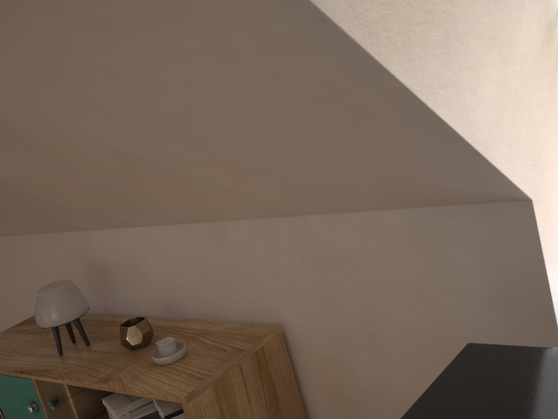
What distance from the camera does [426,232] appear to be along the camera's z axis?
8.23ft

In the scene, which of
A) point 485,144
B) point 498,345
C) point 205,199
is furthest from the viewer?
point 205,199

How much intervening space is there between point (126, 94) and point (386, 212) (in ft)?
3.27

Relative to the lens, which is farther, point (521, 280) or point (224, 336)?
point (224, 336)

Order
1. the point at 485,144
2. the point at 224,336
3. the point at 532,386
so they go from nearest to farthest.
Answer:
the point at 532,386 → the point at 485,144 → the point at 224,336

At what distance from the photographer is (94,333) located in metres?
3.57

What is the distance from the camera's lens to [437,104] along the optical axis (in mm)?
1838

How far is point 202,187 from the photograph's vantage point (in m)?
2.71

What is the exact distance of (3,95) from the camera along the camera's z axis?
2221 mm

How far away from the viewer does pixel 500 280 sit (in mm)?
2401

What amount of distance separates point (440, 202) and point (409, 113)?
63 cm

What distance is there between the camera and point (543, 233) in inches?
90.3

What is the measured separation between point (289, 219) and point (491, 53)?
1.06m

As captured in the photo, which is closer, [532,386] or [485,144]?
[532,386]

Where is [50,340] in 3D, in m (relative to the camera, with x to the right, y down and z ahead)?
(-1.11, 0.63, 3.64)

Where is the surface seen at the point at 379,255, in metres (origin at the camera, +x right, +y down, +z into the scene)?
(0.35, 0.16, 2.66)

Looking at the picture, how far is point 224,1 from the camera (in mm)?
1524

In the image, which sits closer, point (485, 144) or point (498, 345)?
point (498, 345)

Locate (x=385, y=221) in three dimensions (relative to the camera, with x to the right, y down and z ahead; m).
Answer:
(0.36, 0.04, 2.59)

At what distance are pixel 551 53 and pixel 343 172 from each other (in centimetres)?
80

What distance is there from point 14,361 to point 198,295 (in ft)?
3.08

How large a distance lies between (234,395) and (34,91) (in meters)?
1.35

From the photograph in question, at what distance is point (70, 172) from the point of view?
2.83 meters
